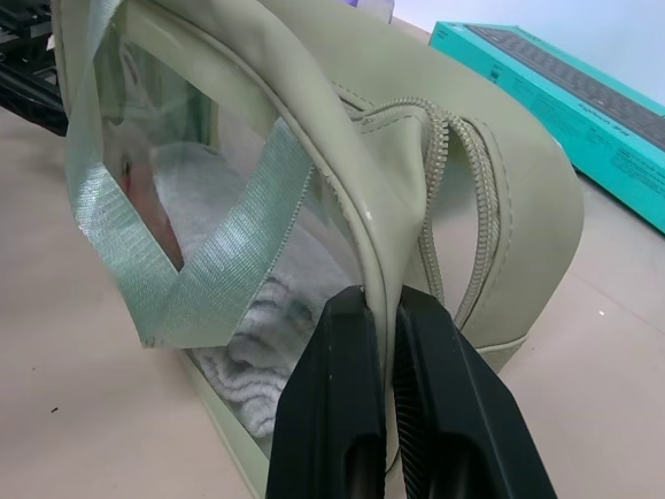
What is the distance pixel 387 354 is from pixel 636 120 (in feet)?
1.50

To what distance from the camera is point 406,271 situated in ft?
0.29

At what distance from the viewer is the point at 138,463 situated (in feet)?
0.51

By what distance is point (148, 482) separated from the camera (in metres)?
0.15

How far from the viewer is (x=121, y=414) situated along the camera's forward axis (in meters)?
0.17

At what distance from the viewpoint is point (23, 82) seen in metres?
0.23

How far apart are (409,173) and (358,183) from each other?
0.02 meters

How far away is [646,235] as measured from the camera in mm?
368

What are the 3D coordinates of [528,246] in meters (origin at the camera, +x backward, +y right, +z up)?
(-0.111, 0.048, 0.001)

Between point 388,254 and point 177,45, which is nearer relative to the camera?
point 388,254

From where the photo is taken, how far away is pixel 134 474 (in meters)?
0.15

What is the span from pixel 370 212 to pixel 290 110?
0.107 ft

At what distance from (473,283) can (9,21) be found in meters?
0.26

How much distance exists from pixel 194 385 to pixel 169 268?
53 mm

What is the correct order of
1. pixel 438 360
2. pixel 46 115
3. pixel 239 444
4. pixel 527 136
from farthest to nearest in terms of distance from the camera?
pixel 46 115, pixel 239 444, pixel 527 136, pixel 438 360

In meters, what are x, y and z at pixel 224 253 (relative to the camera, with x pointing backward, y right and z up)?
(-0.127, -0.030, -0.001)

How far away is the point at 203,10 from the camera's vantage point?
0.12 meters

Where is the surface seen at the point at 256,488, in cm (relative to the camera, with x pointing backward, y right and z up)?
(-15.7, -2.7, -8.4)

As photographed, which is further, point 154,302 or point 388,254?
point 154,302

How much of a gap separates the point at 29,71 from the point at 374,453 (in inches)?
10.57

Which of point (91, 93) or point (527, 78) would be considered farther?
point (527, 78)

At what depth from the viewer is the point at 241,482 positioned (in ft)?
0.52

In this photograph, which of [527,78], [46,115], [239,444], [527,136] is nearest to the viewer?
[527,136]
